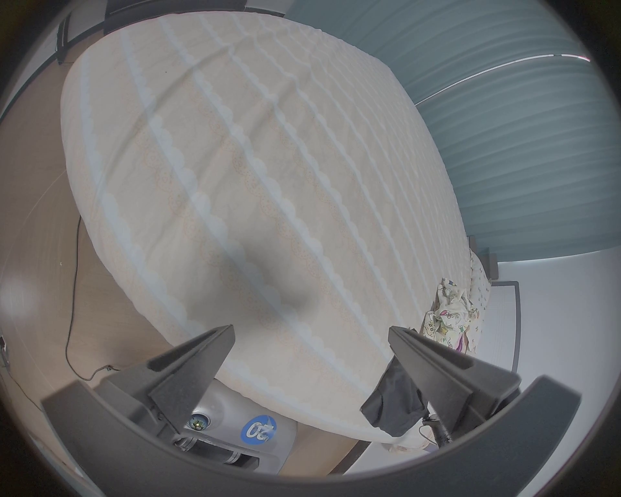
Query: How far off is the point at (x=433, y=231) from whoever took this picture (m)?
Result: 0.479m
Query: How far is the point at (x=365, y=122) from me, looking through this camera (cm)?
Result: 31.5cm
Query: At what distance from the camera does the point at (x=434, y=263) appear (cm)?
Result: 45.1cm
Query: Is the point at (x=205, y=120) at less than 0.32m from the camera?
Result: yes
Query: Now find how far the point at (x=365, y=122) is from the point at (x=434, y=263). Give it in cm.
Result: 44.7cm
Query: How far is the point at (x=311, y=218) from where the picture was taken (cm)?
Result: 20.4cm
